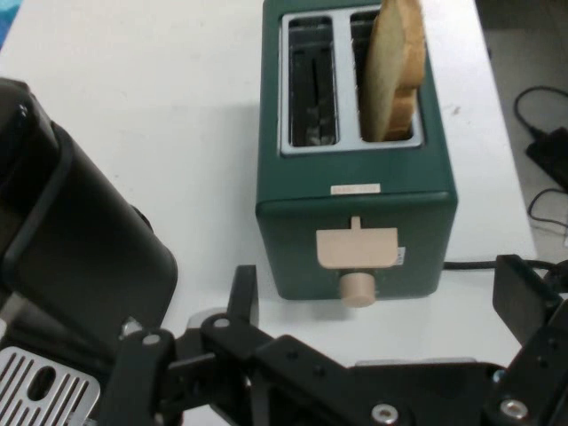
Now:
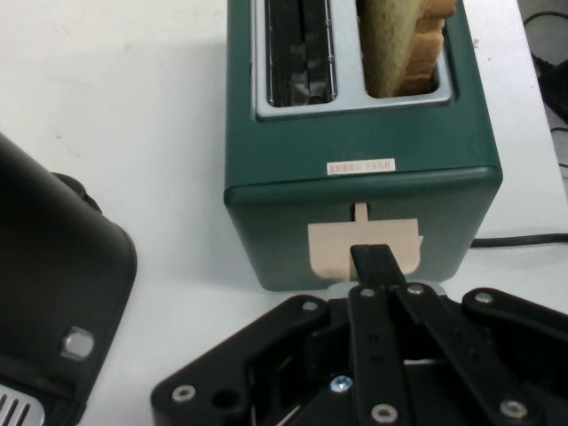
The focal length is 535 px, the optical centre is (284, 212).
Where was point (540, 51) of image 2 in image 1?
[534, 121]
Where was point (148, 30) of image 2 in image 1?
[192, 94]
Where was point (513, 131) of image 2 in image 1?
[486, 179]
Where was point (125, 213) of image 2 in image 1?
[169, 237]
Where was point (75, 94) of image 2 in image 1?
[132, 143]
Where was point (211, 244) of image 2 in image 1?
[238, 262]
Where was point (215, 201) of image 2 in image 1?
[243, 226]
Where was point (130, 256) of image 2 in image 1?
[173, 270]
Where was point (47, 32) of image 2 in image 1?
[110, 94]
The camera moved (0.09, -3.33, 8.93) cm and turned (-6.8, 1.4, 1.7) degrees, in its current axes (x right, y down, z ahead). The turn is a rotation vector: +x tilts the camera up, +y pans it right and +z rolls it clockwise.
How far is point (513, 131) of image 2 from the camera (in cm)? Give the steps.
Match in image 1: (486, 179)
Lens distortion: small
Corrected for the turn = (486, 179) rotated by (6.8, -1.4, -1.7) degrees = (472, 109)
Shift in x = 472 - 513 = -41 px
Pixels from centre = 472 - 284 = 188 px
Depth = (focal length * move right - pixels from centre * move ahead) / shift = (535 * 0.09 - 188 * 8.93) / (-41) = (48.15 - 1678.84) / (-41) = -1630.69 / (-41) = 39.8 cm
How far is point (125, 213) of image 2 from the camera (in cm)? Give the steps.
Match in image 1: (169, 237)
Lens distortion: small
Corrected for the turn = (169, 237) rotated by (6.8, -1.4, -1.7) degrees = (155, 177)
Shift in y = 177 - 213 = -36 px
Pixels from centre = 177 - 212 = -35 px
Depth = (focal length * move down - pixels from centre * move ahead) / shift = (535 * (-3.33) - (-35) * 8.93) / (-36) = (-1781.55 - (-312.55)) / (-36) = -1469 / (-36) = 40.8 cm
